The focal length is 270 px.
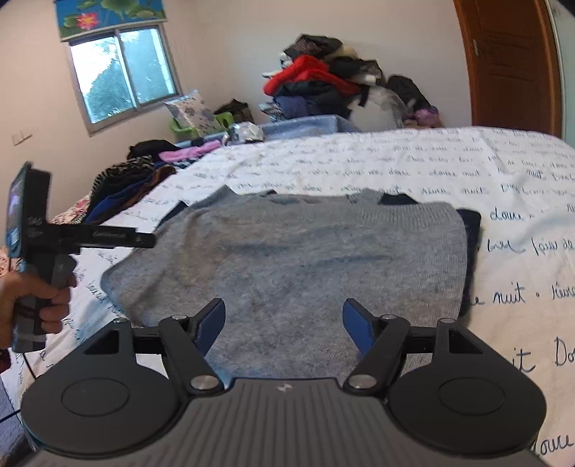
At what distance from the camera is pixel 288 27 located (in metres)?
2.01

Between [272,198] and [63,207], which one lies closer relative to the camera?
[272,198]

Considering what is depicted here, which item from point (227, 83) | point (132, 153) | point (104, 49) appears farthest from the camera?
point (227, 83)

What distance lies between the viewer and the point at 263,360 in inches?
7.58

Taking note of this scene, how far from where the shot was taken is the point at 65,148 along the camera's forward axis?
155.9 cm

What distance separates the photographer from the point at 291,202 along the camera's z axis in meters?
0.39

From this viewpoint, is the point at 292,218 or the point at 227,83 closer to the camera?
the point at 292,218

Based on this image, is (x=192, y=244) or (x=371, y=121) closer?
(x=192, y=244)

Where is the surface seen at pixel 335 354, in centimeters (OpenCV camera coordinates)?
(3.7, 8.3, 18.2)

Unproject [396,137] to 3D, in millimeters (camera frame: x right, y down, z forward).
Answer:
(275, -257, 592)

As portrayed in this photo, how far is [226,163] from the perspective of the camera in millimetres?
750

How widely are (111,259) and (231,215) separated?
265mm

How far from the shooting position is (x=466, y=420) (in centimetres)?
3.6

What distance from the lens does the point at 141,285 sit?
0.29 metres

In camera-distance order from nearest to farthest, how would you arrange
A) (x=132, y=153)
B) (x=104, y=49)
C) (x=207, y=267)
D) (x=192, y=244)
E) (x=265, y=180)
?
1. (x=207, y=267)
2. (x=192, y=244)
3. (x=265, y=180)
4. (x=132, y=153)
5. (x=104, y=49)

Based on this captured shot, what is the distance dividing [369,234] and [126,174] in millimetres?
742

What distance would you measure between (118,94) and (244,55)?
1.37 metres

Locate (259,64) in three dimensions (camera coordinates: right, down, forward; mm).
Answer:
(-271, -1855, 2386)

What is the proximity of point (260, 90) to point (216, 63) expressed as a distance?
660 mm

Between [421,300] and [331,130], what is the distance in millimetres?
963

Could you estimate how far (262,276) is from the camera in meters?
0.26

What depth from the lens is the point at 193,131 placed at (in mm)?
2246

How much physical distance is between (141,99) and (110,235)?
2659 millimetres
